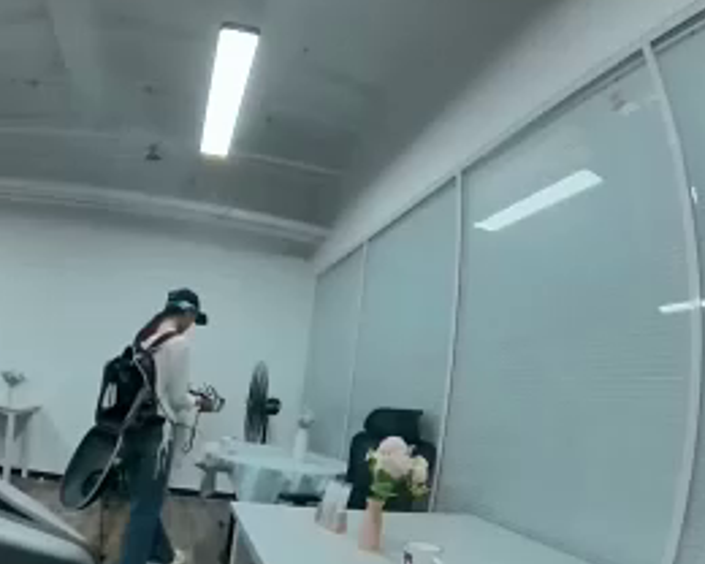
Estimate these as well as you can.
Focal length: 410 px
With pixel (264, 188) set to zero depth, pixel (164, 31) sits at -1.5 m.
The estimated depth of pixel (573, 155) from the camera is 1.7 m.
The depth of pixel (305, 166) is 3.8 m.
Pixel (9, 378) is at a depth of 2.9 m.
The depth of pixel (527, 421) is 1.5 m.
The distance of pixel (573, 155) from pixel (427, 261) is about 1.0 m.
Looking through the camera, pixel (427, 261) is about 2.5 m away.
